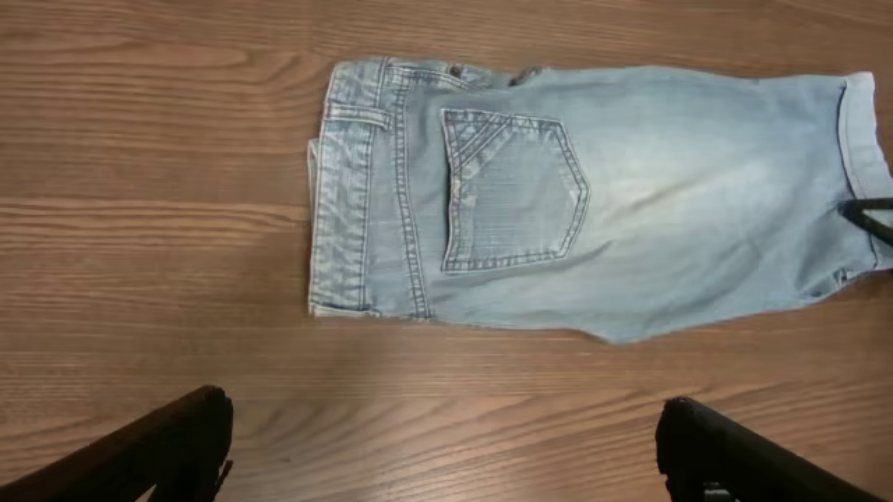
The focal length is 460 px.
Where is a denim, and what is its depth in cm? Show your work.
Location: (603, 202)
Edges: (596, 334), (605, 68)
Apparent span = √((605 − 596)² + (334 − 68)²) = 266 px
Actual span ≈ 23.5 cm
Depth = focal length × actual span ÷ apparent span = 460 × 23.5 ÷ 266 = 40.6 cm
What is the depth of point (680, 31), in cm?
43.3
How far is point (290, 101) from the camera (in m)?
0.365
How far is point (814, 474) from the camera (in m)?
0.062
